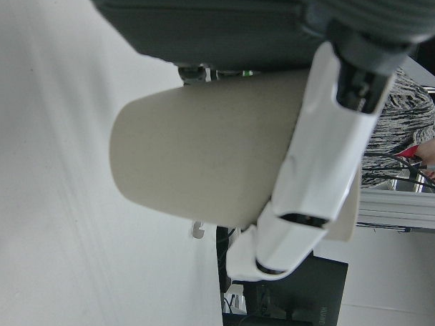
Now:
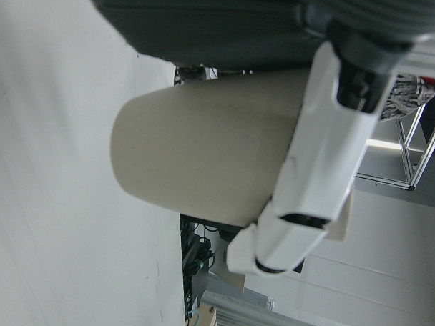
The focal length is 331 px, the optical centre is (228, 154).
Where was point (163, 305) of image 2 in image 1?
out of view
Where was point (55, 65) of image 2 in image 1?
[158, 279]
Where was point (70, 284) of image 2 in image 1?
out of view
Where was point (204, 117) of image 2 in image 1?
moved
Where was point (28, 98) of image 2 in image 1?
[148, 315]
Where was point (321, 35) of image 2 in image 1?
on the gripper
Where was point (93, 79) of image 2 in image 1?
[175, 268]
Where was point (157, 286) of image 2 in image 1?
out of view
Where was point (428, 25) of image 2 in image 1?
on the gripper
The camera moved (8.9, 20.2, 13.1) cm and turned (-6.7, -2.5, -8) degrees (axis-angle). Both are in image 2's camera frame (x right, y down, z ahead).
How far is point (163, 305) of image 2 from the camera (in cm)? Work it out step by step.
In image 1: out of view, so can't triangulate
Depth ≈ 85.9 cm
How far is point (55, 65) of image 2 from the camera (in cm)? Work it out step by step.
In image 1: (158, 279)
Lens distortion: small
Without the rotation = (158, 279) rotated by (6.7, 2.5, 8) degrees = (162, 226)
Parallax in y = 226 - 65 = 161 px
Pixels from centre = 226 - 154 = 72 px
Depth = (focal length × move down - pixels from centre × move ahead) / parallax = (331 × 20.2 - 72 × 13.1) / 161 = (6686.2 - 943.2) / 161 = 5743 / 161 = 35.7 cm
